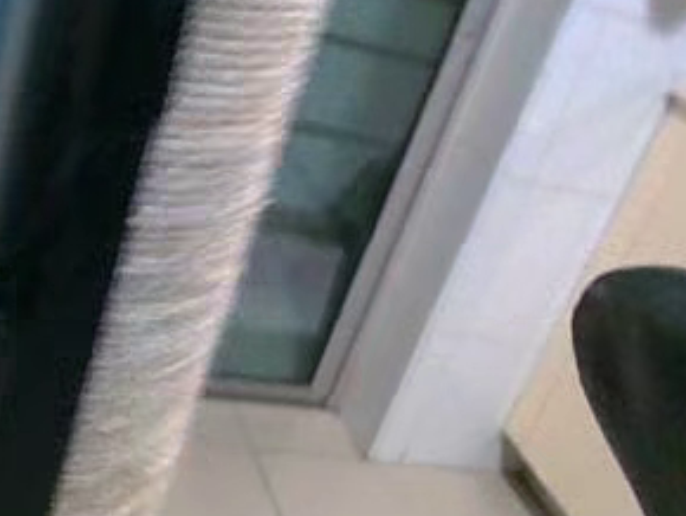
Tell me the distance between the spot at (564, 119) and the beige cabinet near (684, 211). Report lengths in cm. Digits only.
17.9
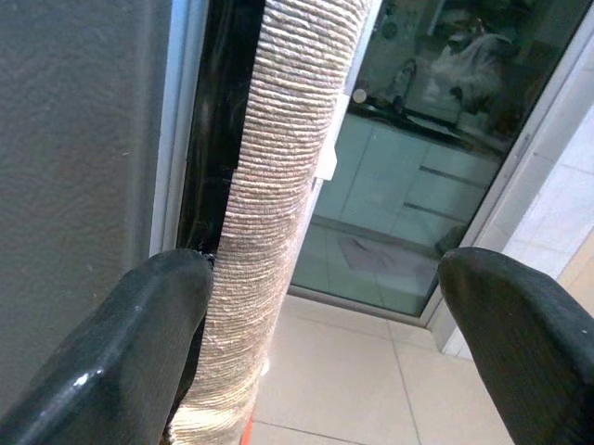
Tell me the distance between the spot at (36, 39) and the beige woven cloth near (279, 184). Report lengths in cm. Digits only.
6.3
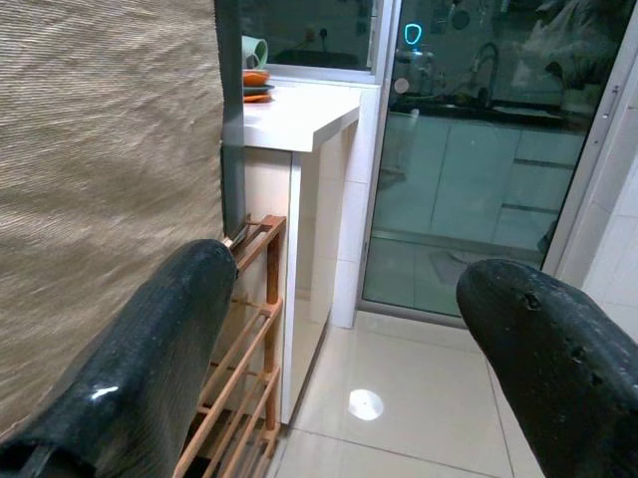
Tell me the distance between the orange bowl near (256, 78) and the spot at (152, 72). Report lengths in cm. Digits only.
63.2
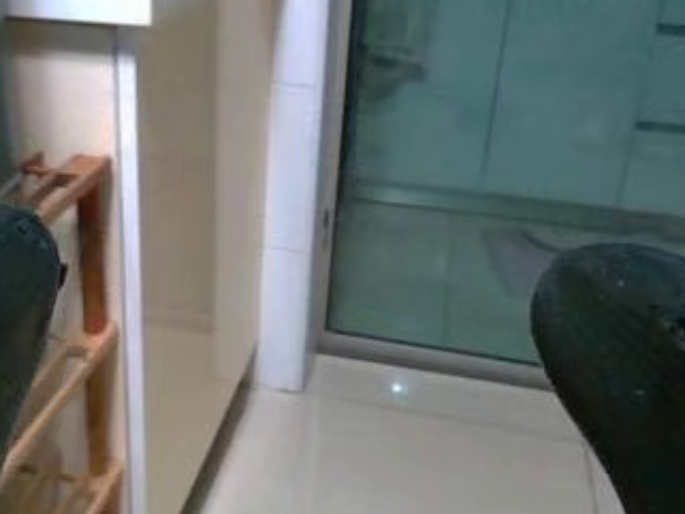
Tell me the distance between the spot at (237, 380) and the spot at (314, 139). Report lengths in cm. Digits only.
33.5
